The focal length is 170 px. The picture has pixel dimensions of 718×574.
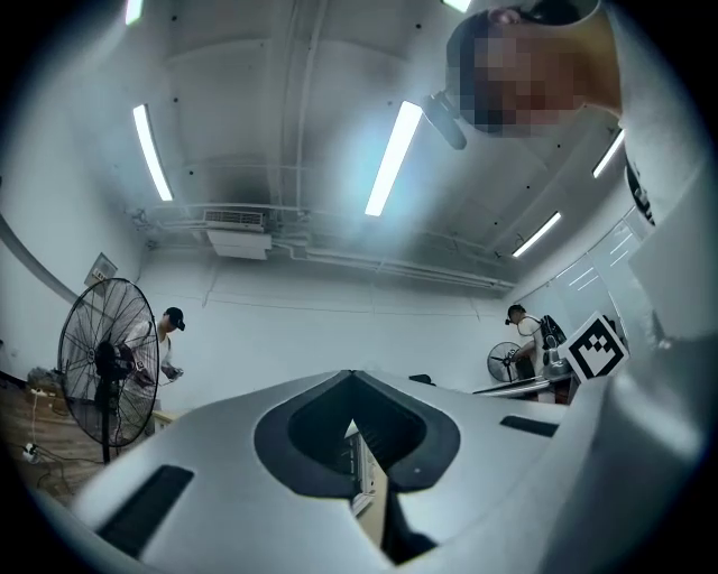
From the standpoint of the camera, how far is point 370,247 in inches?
122.46

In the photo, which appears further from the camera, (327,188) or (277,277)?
(277,277)

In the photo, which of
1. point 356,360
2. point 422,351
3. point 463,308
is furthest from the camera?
point 463,308

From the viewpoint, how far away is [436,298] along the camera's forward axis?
3248mm

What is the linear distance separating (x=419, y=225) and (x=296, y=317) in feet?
9.342

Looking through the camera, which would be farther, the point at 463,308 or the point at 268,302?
the point at 463,308

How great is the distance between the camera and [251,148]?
1.555 metres

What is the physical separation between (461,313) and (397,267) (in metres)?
1.833

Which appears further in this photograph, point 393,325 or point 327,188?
point 393,325

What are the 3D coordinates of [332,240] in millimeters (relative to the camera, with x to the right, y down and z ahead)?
(-440, -805, 2852)

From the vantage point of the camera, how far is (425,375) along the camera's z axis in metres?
2.253

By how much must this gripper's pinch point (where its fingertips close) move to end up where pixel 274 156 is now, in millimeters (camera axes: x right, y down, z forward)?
(-986, -1582, 1454)

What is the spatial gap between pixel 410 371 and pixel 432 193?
2.968 metres

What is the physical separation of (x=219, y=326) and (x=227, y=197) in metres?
1.944

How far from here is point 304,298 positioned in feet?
8.335

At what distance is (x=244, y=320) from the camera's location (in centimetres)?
211.4

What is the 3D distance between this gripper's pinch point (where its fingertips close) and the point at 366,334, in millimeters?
2476

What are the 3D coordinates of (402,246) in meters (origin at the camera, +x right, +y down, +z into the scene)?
(0.904, -0.833, 3.335)

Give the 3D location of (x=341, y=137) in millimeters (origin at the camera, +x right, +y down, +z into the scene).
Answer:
(-204, -1876, 1700)

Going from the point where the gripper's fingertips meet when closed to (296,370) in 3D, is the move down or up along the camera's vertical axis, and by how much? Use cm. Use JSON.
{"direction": "down", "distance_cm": 104.2}

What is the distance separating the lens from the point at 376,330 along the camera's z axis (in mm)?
2566

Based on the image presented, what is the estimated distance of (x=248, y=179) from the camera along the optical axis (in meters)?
1.902

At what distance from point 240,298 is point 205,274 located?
848 mm

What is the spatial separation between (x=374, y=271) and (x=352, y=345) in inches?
57.54

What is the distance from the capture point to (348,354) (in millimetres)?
2269

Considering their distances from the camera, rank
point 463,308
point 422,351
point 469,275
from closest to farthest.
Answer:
point 422,351
point 469,275
point 463,308

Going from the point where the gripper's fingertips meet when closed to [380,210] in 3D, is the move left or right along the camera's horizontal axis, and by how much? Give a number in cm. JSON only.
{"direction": "right", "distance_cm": 25.4}
